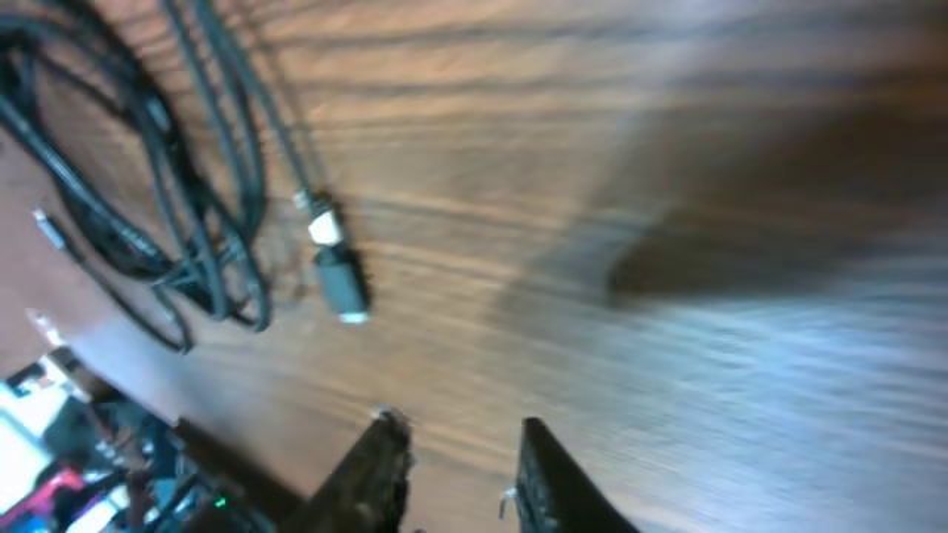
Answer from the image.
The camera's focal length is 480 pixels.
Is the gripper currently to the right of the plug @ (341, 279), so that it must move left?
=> Yes.
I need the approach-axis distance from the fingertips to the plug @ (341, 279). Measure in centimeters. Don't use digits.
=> Six centimetres.
